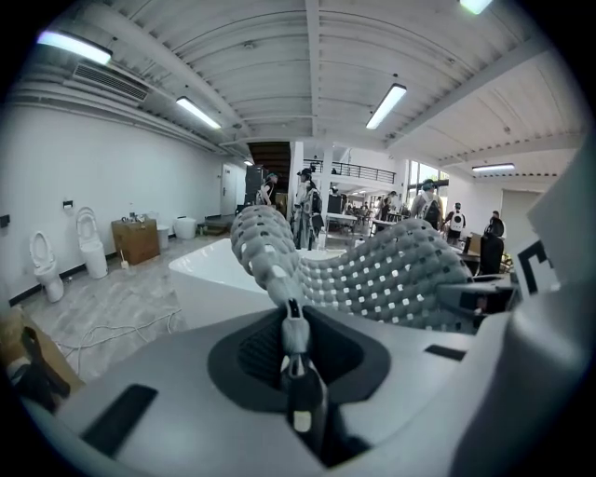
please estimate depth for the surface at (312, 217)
240cm.
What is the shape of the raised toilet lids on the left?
Roughly oval.
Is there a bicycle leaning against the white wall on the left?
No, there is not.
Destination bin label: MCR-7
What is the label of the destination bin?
The destination bin is labelled MCR-7.
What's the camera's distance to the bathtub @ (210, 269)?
Roughly 75cm.
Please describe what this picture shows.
A fisheye view shows a grey woven-looking object in front of a white bathtub in a large indoor space, with toilets along the left wall and several people in the background.
